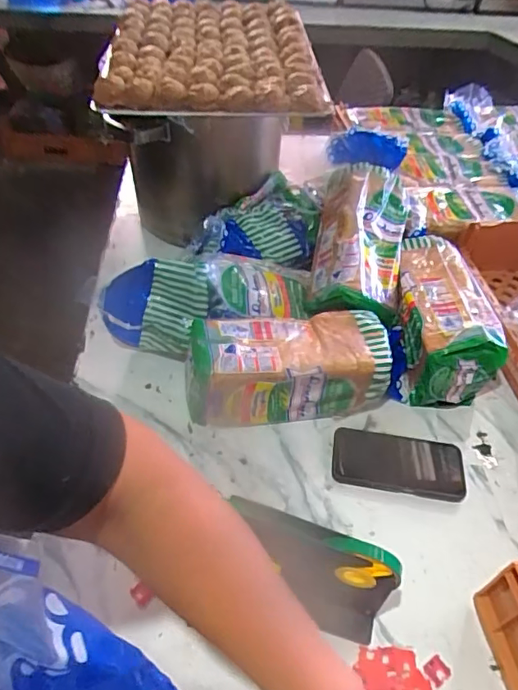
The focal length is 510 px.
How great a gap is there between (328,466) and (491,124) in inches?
36.96

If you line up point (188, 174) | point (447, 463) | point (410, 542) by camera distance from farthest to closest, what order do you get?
point (188, 174), point (447, 463), point (410, 542)

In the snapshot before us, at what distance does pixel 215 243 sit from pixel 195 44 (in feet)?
1.08

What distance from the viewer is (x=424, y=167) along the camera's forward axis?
3.249 feet

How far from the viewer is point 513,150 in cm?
106.9

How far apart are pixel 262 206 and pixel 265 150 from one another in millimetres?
261

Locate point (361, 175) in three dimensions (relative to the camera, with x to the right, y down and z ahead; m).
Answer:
(0.164, -0.272, 0.819)

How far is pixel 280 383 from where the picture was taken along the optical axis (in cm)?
64.9

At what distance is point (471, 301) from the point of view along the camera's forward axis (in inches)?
29.19

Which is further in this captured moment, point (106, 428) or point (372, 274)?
point (372, 274)

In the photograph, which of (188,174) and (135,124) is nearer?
(135,124)

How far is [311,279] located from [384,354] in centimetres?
21.6

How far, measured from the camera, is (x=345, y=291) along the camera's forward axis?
0.75 m

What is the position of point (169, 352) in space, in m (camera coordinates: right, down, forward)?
(-0.135, 0.012, 0.767)

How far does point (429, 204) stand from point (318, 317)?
0.37m

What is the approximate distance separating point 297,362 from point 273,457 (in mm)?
131

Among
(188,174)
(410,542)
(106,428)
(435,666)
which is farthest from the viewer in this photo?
(188,174)

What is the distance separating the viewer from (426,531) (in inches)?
24.18

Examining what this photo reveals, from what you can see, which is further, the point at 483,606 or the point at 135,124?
the point at 135,124

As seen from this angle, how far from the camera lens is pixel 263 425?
70.5 centimetres

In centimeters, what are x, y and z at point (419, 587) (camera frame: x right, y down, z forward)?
(17.8, 27.0, 56.8)

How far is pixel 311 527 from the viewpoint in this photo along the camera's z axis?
1.578 ft

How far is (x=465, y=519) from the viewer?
626mm
